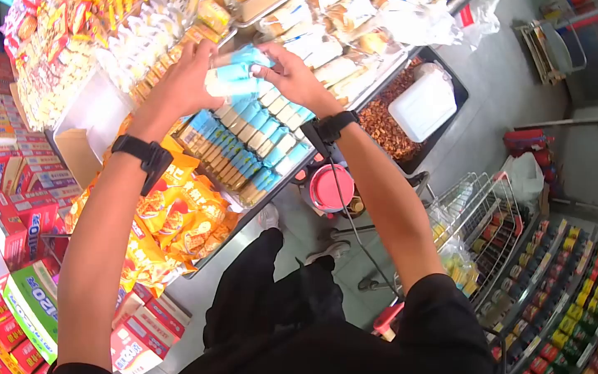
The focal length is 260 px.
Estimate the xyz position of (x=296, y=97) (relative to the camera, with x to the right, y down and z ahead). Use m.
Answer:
(-0.003, -0.133, 0.367)

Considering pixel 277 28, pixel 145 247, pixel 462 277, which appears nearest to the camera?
pixel 145 247

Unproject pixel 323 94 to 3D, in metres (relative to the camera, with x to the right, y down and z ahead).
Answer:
(0.040, -0.143, 0.376)

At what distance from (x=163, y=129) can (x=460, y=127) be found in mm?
2050

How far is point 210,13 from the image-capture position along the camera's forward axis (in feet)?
1.348

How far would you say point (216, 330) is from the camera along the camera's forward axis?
1.396 ft

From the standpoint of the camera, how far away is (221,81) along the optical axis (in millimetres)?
347

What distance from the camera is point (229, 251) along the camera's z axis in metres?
1.423

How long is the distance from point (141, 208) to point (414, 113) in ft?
3.282

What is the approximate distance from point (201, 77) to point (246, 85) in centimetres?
7.5

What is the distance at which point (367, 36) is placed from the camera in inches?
20.57

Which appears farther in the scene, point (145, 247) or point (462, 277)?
point (462, 277)

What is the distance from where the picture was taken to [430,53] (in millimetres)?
1006

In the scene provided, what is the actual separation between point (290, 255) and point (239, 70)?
1271 mm

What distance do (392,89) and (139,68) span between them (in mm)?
997

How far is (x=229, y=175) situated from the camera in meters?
0.556

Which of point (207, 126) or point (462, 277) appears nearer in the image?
point (207, 126)

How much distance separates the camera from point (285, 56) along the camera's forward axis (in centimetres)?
35.4

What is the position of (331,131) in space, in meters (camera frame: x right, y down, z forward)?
(0.048, -0.081, 0.369)

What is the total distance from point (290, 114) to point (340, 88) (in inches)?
5.49

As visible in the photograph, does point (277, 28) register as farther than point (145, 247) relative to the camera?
Yes

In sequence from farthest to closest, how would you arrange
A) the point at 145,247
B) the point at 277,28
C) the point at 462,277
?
1. the point at 462,277
2. the point at 277,28
3. the point at 145,247

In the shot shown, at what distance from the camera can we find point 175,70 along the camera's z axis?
0.279 m
